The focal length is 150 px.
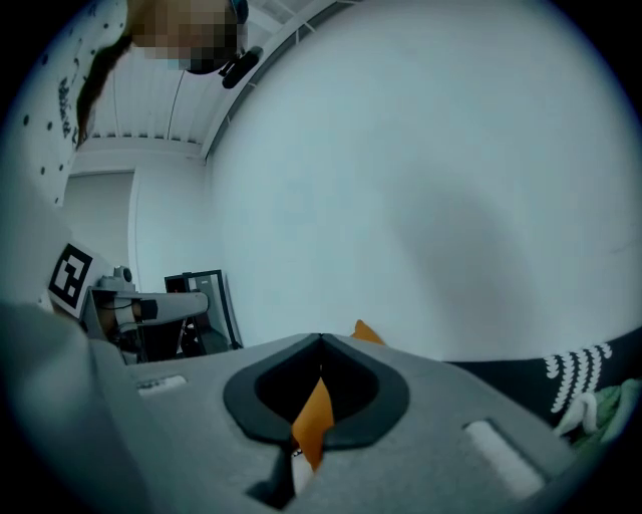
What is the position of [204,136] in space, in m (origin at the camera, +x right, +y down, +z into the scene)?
(-1.556, -1.599, 1.356)

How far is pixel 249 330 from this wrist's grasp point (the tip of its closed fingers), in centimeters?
139.3

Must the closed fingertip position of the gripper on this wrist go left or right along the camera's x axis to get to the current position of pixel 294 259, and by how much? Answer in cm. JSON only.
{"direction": "left", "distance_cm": 12.5}

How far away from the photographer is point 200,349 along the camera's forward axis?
1.23 meters

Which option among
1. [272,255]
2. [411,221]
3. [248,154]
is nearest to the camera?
[411,221]

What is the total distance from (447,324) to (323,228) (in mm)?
521

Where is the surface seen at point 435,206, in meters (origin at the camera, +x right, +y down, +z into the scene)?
(0.300, -0.137, 0.338)

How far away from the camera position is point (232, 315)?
146.1 centimetres

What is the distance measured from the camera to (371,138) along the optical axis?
41.5 centimetres

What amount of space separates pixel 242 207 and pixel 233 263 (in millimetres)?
512

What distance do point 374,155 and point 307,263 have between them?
0.48m

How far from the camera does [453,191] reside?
30.2cm

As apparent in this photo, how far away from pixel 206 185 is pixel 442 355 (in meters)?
2.66

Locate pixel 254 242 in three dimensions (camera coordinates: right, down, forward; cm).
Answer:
(-44.5, -10.1, 93.3)

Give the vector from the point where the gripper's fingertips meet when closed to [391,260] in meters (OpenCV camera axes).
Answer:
(0.212, -0.045, 0.324)

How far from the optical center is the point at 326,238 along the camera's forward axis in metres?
0.57

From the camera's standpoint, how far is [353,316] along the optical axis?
0.53m

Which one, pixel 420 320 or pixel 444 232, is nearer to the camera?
pixel 444 232

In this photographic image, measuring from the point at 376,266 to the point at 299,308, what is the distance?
0.44 meters

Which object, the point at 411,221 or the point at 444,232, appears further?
the point at 411,221

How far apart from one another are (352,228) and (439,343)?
0.46m

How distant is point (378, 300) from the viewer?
18.31 inches

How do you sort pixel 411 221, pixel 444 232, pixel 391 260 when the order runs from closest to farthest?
pixel 444 232 < pixel 411 221 < pixel 391 260

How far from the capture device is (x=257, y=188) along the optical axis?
864 millimetres

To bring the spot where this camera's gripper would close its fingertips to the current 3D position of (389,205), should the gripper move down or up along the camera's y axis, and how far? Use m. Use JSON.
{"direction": "up", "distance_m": 0.210}

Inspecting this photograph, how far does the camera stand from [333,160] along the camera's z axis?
0.52 meters
